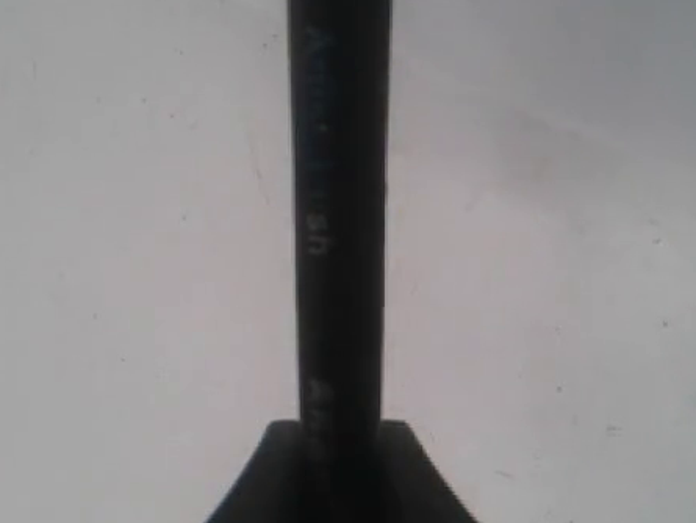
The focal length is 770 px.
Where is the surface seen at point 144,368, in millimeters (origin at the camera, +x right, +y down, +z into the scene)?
(-64, 34, 239)

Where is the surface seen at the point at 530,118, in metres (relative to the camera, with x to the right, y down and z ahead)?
(0.037, -0.029, 0.157)

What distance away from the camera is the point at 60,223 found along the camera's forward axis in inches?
8.96

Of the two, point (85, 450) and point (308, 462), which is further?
point (85, 450)

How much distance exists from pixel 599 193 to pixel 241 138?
8.4 centimetres

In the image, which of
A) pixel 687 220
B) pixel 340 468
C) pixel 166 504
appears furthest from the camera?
pixel 166 504

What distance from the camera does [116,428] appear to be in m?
0.258

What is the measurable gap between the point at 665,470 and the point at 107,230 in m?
0.158

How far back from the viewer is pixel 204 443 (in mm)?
242

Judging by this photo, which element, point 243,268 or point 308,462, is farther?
point 243,268

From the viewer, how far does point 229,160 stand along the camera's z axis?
0.632 feet

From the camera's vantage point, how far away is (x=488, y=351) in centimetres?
18.3

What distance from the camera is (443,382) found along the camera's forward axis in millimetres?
193

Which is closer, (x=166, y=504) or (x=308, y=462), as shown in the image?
(x=308, y=462)

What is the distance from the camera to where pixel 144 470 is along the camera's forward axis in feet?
0.860

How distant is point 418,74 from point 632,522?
0.383ft

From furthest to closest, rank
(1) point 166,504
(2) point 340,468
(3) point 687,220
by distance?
1. (1) point 166,504
2. (3) point 687,220
3. (2) point 340,468

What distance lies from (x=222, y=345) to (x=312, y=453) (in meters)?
0.124

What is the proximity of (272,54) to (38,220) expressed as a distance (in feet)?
0.329

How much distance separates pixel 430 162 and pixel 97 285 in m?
0.117

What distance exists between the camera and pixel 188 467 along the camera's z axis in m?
0.251

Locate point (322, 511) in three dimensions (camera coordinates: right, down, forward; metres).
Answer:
(-0.003, 0.028, 0.087)

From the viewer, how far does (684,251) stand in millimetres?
155
